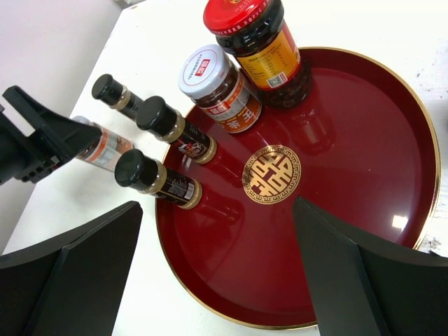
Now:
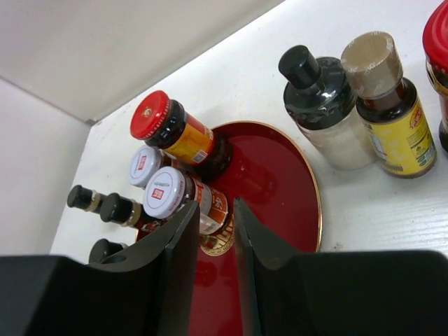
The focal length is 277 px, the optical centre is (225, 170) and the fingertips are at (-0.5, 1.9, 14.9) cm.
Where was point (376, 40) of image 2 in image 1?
out of view
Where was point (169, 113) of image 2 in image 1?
[265, 10]
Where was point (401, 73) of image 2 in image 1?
out of view
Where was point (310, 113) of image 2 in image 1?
out of view
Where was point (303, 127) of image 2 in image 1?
out of view
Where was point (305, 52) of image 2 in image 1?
out of view
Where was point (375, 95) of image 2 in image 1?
out of view
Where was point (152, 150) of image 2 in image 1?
[220, 54]
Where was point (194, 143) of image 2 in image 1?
[279, 60]
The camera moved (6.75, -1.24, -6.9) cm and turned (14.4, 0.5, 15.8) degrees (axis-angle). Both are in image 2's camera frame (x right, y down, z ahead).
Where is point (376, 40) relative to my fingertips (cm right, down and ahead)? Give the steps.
Same point in image 1: out of view, so can't triangulate
Estimated depth ≈ 15.3 cm
Right of the camera ≈ 8.5 cm
Down from the camera ≈ -7.3 cm
Offset = (right, down, depth) - fingertips = (8.5, -7.3, 15.3) - (-0.5, 1.9, 14.9) = (9.0, -9.2, 0.4) cm
Between the fingers? no
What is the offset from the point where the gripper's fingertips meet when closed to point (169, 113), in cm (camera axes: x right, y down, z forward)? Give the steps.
Same point in image 1: (265, 10)
Lens distortion: small
Without the rotation = (265, 10) rotated by (-14.4, -0.5, -15.8) degrees = (227, 88)
Shift in x = 227 - 169 = 58 px
Pixels from centre = 227 - 225 = 2 px
Depth = (focal length × move right - pixels from centre × move ahead) / shift = (277 × 6.75 - 2 × (-6.9)) / 58 = (1869.75 - (-13.8)) / 58 = 1883.55 / 58 = 32.5 cm
Right of the camera = (x - centre x) × depth / focal length = (169 - 225) × 32.5 / 277 = -6.6 cm
Down from the camera = (y - centre y) × depth / focal length = (113 - 170) × 32.5 / 277 = -6.7 cm
Offset = (right, down, depth) - fingertips = (-6.6, -6.7, 32.5) - (-0.5, 1.9, 14.9) = (-6.1, -8.6, 17.6) cm
Between the fingers? no
